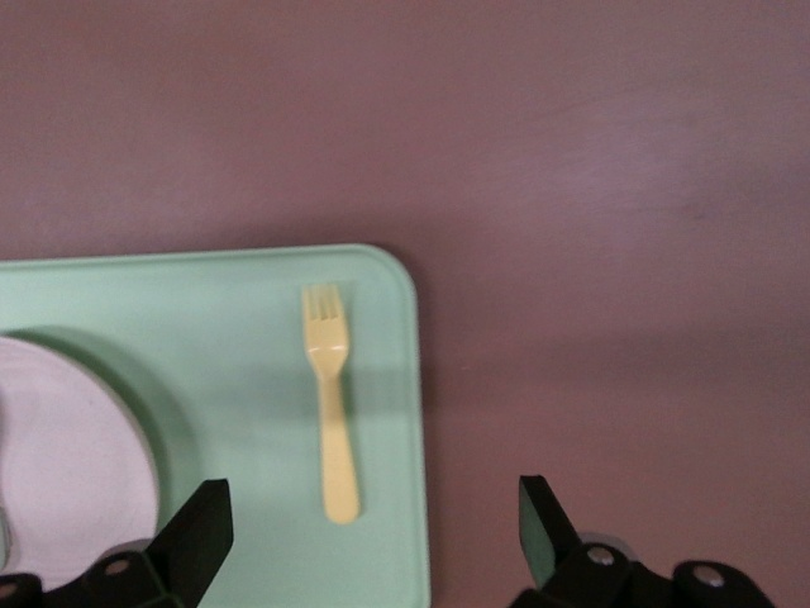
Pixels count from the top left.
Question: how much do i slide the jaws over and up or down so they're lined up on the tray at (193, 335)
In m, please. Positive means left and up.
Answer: [0.123, 0.025]

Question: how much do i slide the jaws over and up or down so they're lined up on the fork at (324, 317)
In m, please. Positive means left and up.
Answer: [0.038, 0.038]

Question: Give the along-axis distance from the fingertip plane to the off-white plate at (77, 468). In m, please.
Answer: 0.156

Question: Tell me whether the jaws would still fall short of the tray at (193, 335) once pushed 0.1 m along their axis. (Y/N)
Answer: Y.

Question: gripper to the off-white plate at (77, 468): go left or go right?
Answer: left

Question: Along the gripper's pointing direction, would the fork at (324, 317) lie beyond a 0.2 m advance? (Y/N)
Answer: N.

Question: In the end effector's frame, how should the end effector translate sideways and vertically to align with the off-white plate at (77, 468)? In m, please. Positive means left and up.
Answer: [0.209, -0.067]

